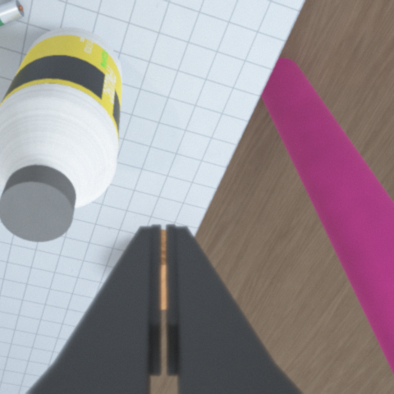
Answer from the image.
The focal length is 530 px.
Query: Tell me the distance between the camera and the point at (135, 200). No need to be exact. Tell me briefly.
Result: Around 39 cm.
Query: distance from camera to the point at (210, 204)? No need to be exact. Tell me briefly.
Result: Its depth is about 124 cm.
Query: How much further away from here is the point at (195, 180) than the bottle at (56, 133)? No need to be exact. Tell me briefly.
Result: The point at (195, 180) sits 16 cm further back.
